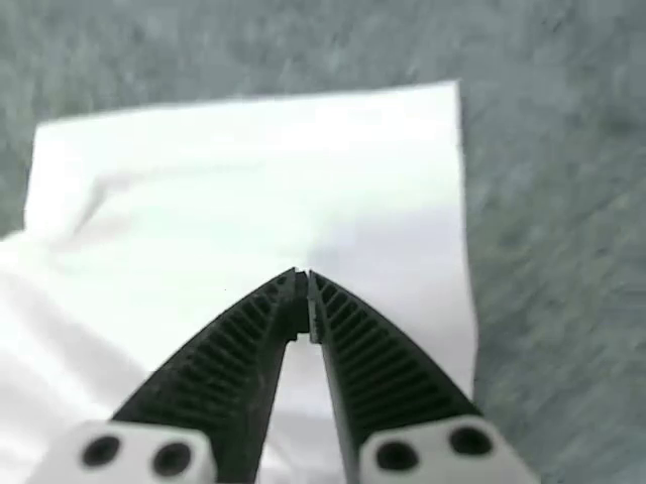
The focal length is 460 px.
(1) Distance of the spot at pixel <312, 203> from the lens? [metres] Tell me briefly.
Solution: Depth: 0.126 m.
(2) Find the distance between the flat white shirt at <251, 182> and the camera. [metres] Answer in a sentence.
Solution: The camera is 0.124 m from the flat white shirt at <251, 182>.
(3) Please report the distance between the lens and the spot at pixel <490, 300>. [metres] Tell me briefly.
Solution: Maybe 0.135 m.
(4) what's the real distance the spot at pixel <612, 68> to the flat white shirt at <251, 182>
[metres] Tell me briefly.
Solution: Close to 0.100 m.
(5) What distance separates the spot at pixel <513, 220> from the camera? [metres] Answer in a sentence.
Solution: The camera is 0.129 m from the spot at pixel <513, 220>.
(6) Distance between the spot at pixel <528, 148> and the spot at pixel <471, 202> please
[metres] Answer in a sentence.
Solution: It comes to 0.020 m.
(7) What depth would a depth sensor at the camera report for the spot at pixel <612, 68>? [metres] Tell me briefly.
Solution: Depth: 0.120 m.
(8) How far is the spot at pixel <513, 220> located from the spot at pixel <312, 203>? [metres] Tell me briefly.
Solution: Just about 0.057 m.
